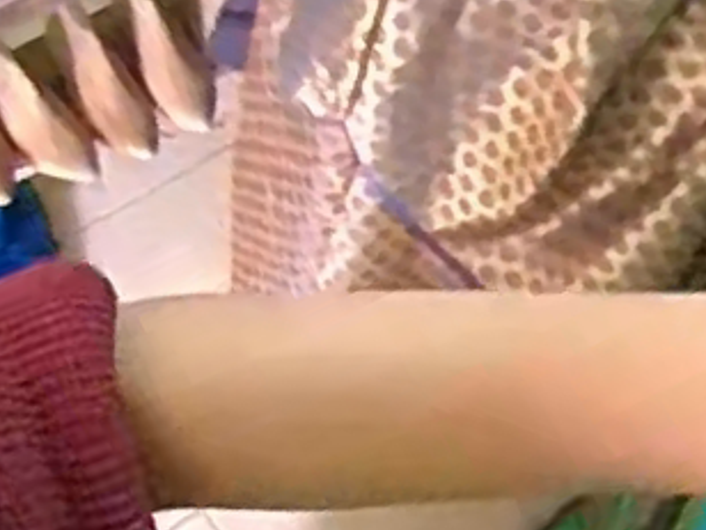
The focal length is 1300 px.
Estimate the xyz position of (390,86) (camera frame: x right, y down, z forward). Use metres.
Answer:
(0.028, -0.134, 0.980)

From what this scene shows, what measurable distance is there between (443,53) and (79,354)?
0.66 metres

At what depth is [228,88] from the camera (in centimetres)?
143.2

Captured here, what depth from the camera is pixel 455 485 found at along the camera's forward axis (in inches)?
12.84

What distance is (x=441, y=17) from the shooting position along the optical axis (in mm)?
932

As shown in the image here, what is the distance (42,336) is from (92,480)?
0.138 feet

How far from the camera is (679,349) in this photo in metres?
0.30

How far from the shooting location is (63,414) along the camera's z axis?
34.4 cm

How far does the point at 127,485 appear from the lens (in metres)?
0.35

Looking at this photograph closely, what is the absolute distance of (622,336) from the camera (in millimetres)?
306

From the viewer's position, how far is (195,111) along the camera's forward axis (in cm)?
144.6

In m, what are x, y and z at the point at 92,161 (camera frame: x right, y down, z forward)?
(-0.292, -0.116, 1.438)

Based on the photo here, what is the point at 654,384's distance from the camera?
11.87 inches

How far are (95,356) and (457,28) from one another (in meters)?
0.64

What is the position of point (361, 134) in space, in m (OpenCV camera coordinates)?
(0.006, -0.104, 1.032)
